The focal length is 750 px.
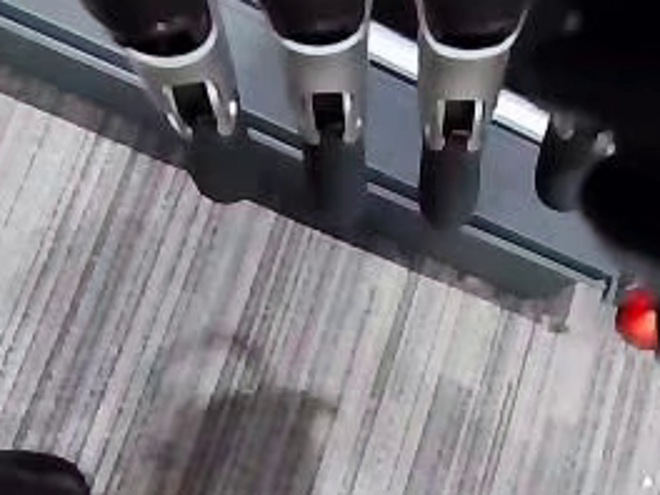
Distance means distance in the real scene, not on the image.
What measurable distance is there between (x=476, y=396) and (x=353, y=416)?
0.343 feet

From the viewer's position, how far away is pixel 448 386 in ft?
1.954

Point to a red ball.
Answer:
(636, 318)

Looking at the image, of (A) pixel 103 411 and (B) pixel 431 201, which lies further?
(A) pixel 103 411

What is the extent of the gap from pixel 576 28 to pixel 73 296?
542mm

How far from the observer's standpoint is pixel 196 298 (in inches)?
22.77

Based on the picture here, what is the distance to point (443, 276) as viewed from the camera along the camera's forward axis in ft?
2.037

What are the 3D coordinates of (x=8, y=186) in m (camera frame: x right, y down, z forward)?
(-0.222, -0.038, 0.577)

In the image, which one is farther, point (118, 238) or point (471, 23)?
point (118, 238)

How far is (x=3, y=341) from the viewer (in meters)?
0.545

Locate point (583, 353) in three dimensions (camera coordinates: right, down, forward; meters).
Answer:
(0.218, 0.089, 0.627)

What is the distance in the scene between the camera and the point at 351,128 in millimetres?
175

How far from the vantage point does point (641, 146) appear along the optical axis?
6.5 cm

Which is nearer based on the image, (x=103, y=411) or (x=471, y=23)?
(x=471, y=23)

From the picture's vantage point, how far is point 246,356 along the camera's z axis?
0.573 m

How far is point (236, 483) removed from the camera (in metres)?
0.544

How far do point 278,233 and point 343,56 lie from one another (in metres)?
0.463

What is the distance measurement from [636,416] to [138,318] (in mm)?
417
